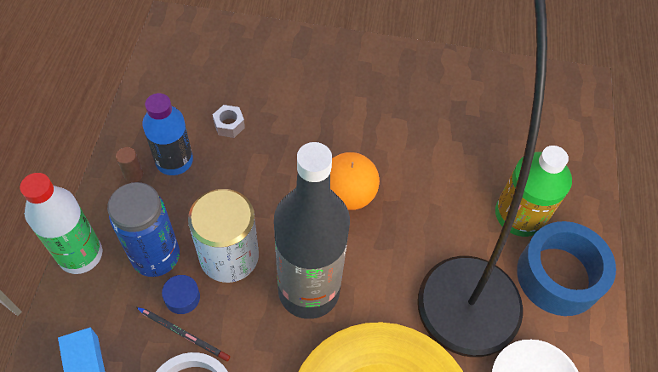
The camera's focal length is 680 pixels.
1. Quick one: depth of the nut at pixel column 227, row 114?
The depth is 95.6 cm.
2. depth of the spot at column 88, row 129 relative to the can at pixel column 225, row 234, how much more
Around 118.0 cm deeper.
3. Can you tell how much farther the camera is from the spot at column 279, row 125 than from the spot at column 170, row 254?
Roughly 14.8 cm farther from the camera.
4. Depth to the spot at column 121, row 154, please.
I'd estimate 86.9 cm.
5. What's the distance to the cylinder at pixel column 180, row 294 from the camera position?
I'd estimate 80.7 cm.
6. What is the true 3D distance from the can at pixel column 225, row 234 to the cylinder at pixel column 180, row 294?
Roughly 11.1 cm in a straight line.
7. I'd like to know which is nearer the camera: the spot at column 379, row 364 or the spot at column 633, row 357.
Going with the spot at column 379, row 364.
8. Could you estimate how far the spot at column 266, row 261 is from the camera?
Maybe 85.6 cm.
